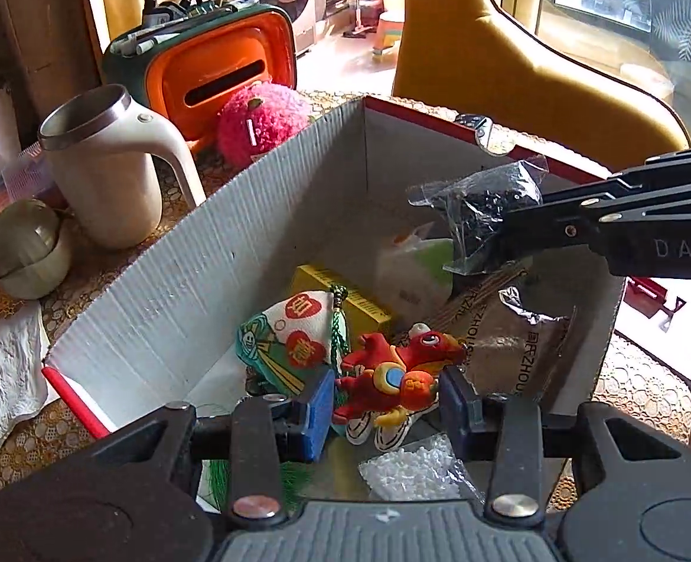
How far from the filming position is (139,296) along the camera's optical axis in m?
0.219

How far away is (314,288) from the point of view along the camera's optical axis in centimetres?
28.3

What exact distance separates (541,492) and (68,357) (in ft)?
0.696

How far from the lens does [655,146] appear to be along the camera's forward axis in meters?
0.635

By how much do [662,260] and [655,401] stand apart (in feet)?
0.704

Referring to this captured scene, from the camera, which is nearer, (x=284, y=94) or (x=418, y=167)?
(x=418, y=167)

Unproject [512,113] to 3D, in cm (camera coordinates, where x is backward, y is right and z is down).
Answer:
(-76.4, 31.7, -32.2)

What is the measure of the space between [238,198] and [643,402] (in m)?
0.302

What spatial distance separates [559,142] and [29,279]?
84.4 cm

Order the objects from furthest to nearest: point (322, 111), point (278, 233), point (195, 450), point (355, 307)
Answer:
point (322, 111), point (278, 233), point (355, 307), point (195, 450)

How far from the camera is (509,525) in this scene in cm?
5.5

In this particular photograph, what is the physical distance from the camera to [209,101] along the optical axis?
413mm

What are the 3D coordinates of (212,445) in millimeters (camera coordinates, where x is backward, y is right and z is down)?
(-89, -30, 36)

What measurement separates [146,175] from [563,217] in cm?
33.1

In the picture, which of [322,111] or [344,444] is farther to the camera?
[322,111]

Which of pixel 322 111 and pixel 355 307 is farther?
pixel 322 111

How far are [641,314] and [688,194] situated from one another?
0.756 ft

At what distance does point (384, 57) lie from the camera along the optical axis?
6.299 feet

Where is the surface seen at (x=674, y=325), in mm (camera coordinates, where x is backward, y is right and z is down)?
(-283, 264, 38)

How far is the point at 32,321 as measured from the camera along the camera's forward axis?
32.7 centimetres

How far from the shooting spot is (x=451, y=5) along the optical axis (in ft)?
2.284

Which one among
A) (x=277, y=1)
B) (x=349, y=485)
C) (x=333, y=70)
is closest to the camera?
(x=349, y=485)

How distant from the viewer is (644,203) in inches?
4.66
